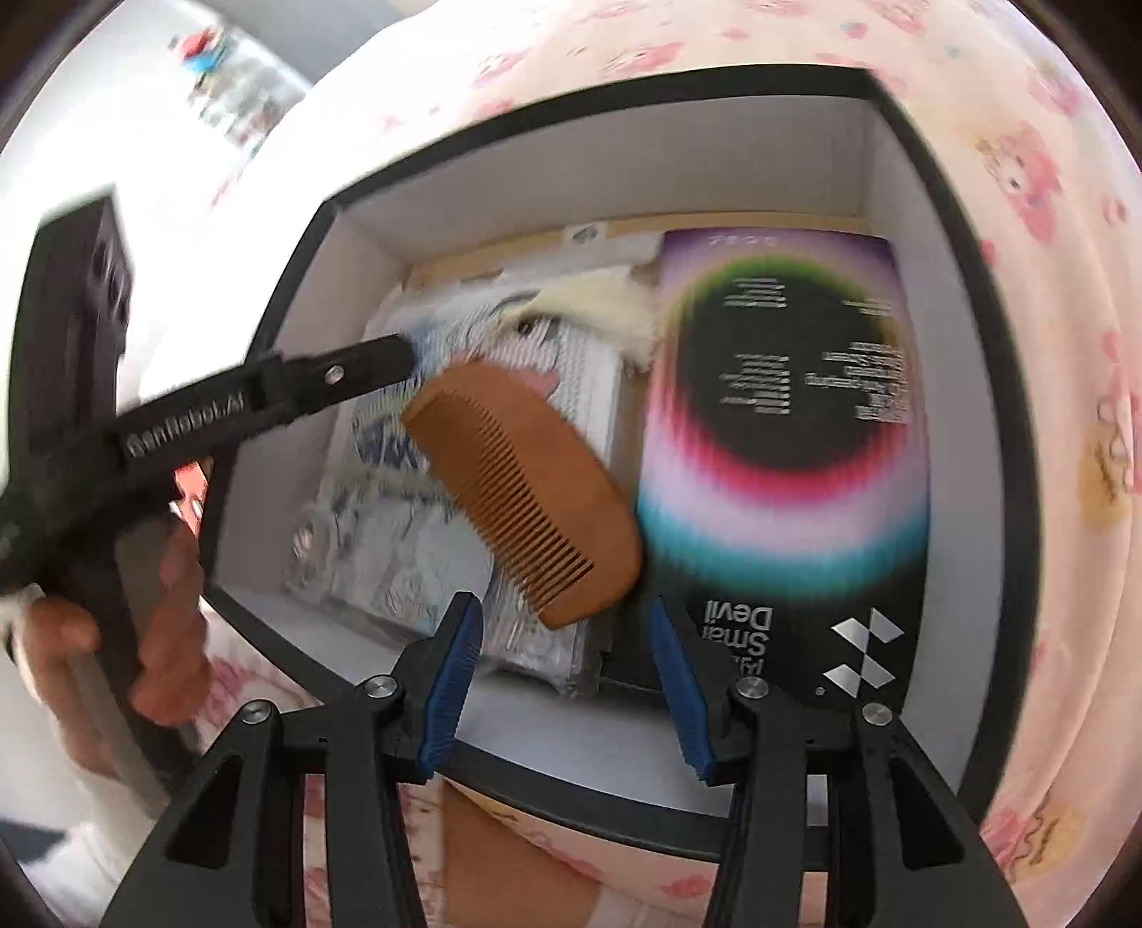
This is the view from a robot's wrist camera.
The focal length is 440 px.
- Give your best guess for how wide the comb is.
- 48 mm
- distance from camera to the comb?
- 143 mm
